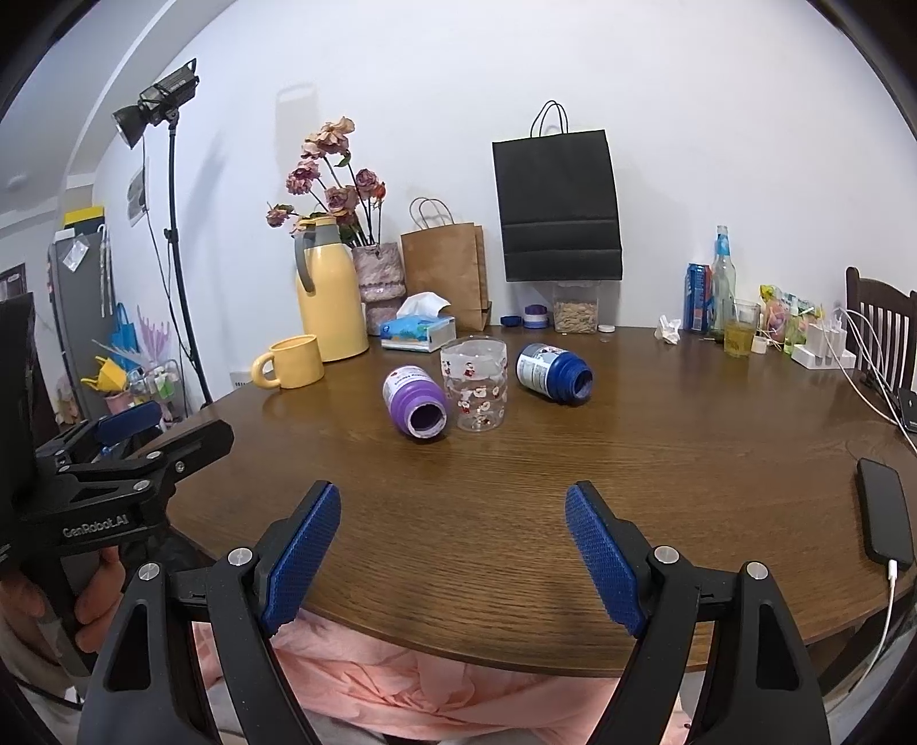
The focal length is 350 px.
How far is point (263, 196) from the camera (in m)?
0.972
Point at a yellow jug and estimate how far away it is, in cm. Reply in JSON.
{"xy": [326, 275], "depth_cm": 65.9}
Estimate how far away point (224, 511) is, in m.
0.281
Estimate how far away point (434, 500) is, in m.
0.290
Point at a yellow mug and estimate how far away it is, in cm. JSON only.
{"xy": [297, 358], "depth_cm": 58.1}
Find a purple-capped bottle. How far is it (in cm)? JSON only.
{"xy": [415, 402], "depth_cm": 35.7}
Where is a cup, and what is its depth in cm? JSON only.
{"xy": [473, 363], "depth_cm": 35.1}
